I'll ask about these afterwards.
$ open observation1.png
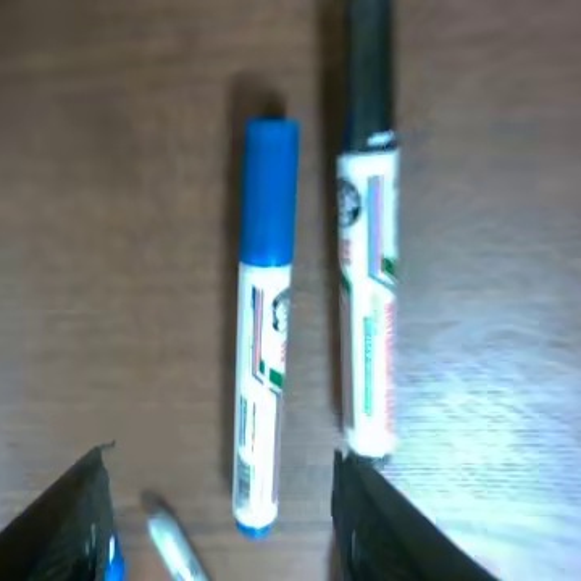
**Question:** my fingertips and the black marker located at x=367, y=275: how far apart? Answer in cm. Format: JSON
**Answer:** {"answer_cm": 7.4}

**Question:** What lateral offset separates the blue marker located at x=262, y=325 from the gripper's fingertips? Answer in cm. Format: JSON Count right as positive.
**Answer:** {"right_cm": 1.1}

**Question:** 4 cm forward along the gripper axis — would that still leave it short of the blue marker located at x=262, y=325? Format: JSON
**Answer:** {"answer": true}

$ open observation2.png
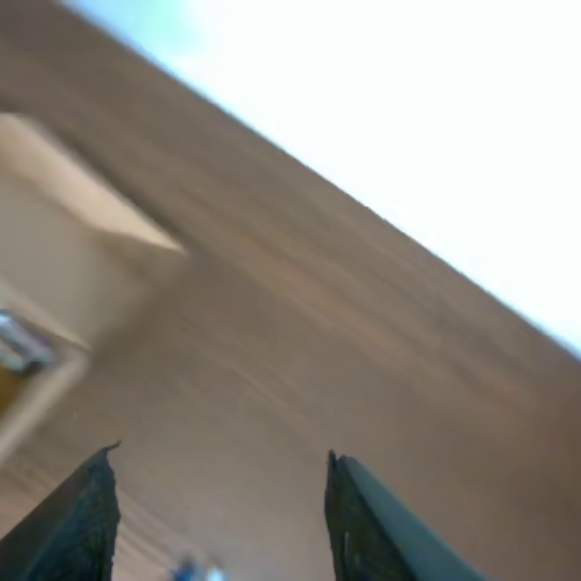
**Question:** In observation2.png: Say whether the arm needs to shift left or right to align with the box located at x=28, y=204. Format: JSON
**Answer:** {"answer": "left"}

